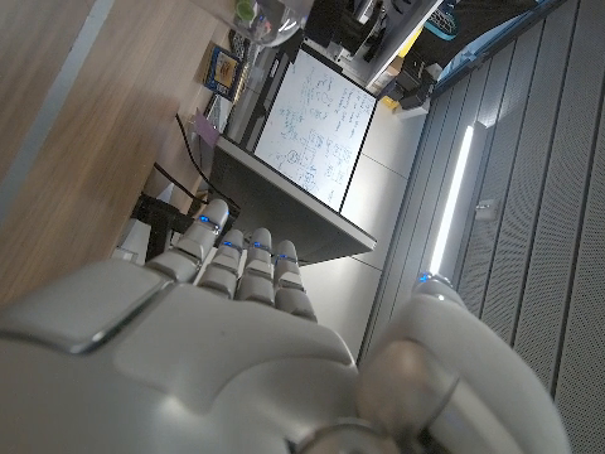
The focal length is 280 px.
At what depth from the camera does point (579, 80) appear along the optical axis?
54.82 inches

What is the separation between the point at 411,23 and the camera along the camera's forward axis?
1718 millimetres

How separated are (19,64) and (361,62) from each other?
2379 mm

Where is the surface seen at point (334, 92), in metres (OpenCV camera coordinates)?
(0.247, -0.927, 2.105)

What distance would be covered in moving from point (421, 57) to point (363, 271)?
5.369 ft

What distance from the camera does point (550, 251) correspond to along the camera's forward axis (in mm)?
1278

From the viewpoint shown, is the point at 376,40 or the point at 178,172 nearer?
the point at 178,172

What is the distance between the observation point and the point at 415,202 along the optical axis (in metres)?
2.37

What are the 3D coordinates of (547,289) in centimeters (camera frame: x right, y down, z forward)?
(114.5, 27.0, 124.5)

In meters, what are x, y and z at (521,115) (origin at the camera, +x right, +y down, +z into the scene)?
(1.334, -0.626, 1.655)

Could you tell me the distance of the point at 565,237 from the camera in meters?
1.24

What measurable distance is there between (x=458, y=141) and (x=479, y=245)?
84.8cm

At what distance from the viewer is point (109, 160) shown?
33.6 centimetres

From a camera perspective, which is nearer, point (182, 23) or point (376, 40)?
point (182, 23)

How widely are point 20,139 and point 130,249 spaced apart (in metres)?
0.38

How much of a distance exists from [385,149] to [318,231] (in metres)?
2.11

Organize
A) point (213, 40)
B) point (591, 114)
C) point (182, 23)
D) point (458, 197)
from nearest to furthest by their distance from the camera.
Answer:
1. point (182, 23)
2. point (213, 40)
3. point (591, 114)
4. point (458, 197)

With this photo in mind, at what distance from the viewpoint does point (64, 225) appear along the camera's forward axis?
0.979ft

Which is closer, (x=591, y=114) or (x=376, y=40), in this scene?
(x=591, y=114)

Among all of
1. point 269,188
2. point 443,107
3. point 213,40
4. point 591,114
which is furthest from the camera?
point 443,107

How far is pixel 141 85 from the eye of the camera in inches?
13.50

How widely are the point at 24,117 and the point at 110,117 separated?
0.11m

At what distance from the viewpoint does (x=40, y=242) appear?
27.0 centimetres
